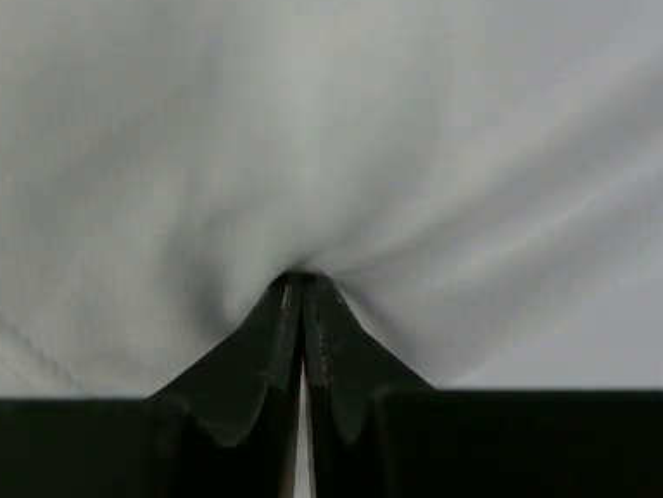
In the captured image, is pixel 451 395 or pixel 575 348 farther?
pixel 575 348

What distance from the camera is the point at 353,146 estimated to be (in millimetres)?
129

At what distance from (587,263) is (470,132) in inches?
1.78

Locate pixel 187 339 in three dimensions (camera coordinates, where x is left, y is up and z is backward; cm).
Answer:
(3.2, -2.0, -15.2)

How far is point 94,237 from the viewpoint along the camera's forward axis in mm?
136

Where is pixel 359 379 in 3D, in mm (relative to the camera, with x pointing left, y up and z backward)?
(-3, -16, -87)

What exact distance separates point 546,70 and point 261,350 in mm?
75

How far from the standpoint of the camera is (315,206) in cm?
13.5

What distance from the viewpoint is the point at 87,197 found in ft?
0.43

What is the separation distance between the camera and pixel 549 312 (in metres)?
0.16

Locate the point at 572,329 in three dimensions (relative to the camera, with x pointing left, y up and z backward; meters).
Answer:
(-0.057, -0.019, -0.166)

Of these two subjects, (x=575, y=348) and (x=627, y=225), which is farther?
(x=575, y=348)

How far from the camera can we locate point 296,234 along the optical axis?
13.9cm

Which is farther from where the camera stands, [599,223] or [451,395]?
[599,223]

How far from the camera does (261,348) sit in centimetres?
9.8

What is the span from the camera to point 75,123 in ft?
0.40

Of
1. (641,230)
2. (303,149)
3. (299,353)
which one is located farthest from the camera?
(641,230)

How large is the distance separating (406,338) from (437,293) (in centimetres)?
1.4

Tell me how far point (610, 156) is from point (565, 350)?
0.05 m

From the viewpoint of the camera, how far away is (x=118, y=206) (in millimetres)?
132

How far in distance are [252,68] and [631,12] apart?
0.07 m

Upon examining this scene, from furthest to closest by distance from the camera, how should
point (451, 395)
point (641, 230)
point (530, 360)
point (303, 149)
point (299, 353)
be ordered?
point (530, 360) → point (641, 230) → point (303, 149) → point (299, 353) → point (451, 395)

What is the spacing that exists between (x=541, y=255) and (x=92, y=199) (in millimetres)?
95
